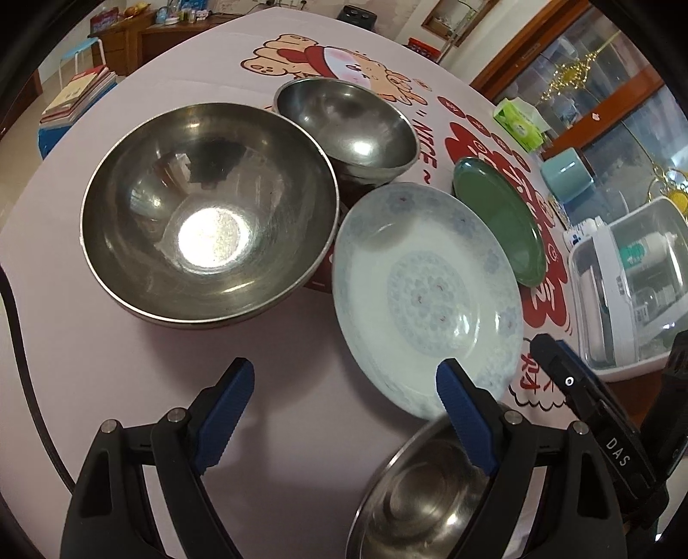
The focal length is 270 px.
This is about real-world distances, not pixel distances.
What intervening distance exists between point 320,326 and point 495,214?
25.6cm

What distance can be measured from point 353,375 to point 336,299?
0.054 m

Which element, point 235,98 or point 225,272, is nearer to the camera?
point 225,272

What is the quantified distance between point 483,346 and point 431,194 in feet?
0.440

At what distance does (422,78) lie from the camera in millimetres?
382

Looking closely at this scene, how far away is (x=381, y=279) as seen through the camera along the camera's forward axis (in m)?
0.181

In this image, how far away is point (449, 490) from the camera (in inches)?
6.13

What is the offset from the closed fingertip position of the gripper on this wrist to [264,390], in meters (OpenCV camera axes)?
(-0.044, 0.021, 0.008)

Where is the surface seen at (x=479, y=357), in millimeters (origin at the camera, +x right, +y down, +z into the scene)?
(111, 53, 191)

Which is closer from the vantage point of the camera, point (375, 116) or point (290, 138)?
point (290, 138)

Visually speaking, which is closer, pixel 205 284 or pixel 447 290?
pixel 205 284

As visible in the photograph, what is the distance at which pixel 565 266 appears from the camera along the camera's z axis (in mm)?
355

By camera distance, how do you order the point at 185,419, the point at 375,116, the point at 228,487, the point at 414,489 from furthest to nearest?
the point at 375,116 > the point at 414,489 > the point at 228,487 > the point at 185,419

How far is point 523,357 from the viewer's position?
23.0cm

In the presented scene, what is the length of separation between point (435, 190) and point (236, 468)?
9.65 inches

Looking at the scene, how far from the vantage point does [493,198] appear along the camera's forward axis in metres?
0.283

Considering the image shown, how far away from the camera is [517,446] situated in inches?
2.18

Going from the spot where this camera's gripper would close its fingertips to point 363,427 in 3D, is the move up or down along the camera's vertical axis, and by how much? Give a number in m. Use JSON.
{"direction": "down", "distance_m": 0.051}

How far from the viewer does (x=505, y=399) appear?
0.667 ft

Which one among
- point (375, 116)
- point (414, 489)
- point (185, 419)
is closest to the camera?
point (185, 419)

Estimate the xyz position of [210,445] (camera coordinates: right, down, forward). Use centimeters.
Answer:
(-4.2, 4.8, 6.5)

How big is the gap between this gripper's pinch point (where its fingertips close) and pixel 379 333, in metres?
0.047

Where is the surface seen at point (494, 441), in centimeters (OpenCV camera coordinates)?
(4.6, 4.5, 6.1)

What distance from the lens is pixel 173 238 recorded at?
4.48 inches

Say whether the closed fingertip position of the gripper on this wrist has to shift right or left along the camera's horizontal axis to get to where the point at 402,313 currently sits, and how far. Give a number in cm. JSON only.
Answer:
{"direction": "right", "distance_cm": 4.2}

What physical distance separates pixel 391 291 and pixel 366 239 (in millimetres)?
40

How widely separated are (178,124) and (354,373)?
0.178 m
